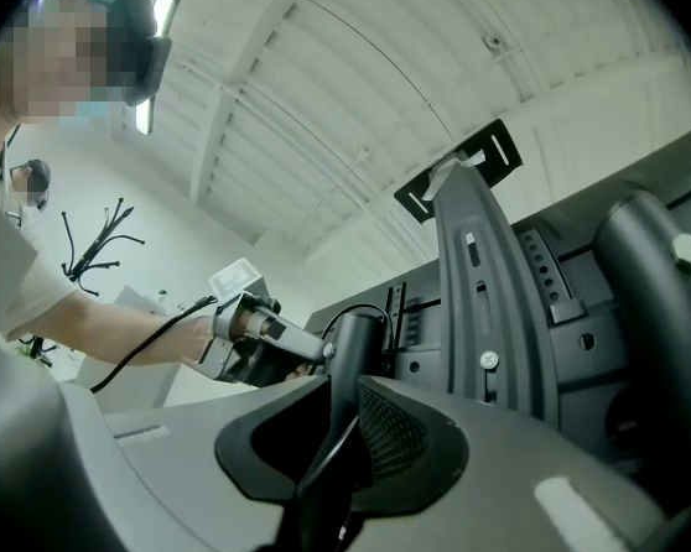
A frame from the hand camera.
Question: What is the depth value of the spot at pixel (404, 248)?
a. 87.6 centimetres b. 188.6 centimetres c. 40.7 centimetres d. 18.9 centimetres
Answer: b

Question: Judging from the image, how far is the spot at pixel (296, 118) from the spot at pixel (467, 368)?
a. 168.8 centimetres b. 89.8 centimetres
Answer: a

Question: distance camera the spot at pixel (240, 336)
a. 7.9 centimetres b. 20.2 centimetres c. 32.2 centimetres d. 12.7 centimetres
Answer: b

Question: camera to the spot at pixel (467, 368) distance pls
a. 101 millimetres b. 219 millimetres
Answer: a

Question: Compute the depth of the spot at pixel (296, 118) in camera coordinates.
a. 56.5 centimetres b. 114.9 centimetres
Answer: b

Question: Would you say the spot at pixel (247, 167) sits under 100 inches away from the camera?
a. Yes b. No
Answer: a

